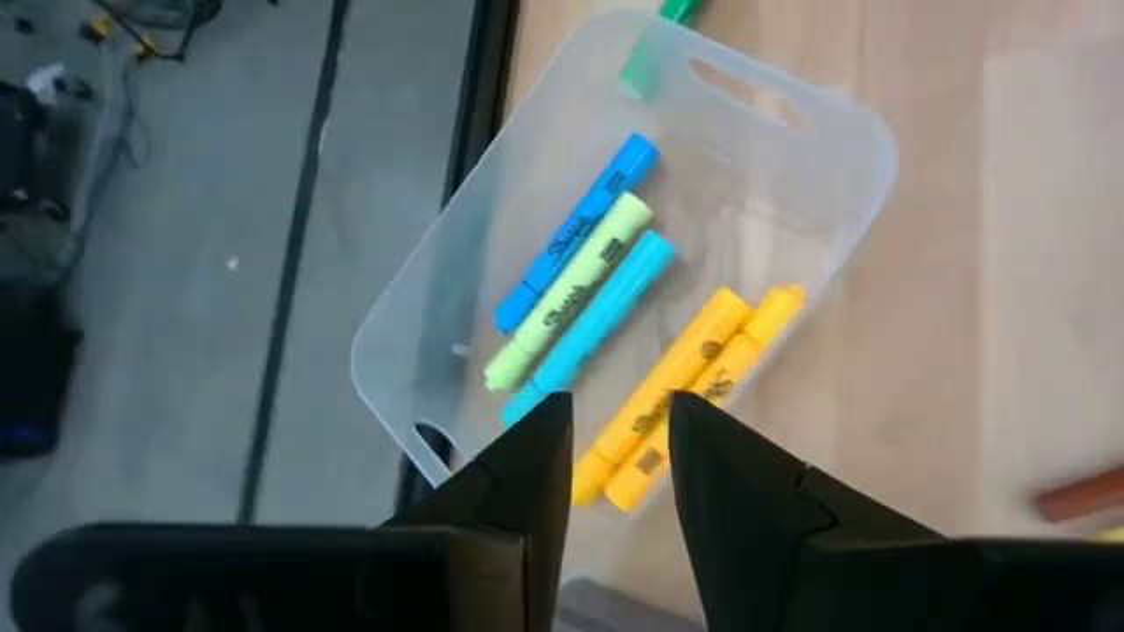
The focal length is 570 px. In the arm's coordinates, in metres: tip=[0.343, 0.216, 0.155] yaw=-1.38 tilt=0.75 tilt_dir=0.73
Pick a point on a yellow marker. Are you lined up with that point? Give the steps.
Yellow marker: at (724, 315)
Spot straight below the gripper: (752, 455)
Error right in the picture ~ -0.003 m
Error up in the picture ~ 0.059 m
Picture right, in the arm's axes = (cos(yaw), sin(yaw)) = (cos(-1.38), sin(-1.38)) = (0.190, -0.982)
Picture up, in the arm's axes = (-sin(yaw), cos(yaw)) = (0.982, 0.190)
Move = error right * picture right + error up * picture up = -0.003 * (0.190, -0.982) + 0.059 * (0.982, 0.190) = (0.057, 0.014) m
New position = tip + move = (0.343, 0.216) + (0.057, 0.014) = (0.400, 0.230) m
Distance to move = sqrt(0.057**2 + 0.014**2) = 0.059 m
Lined up (within 0.02 m)? 0.059 >= 0.02, so no
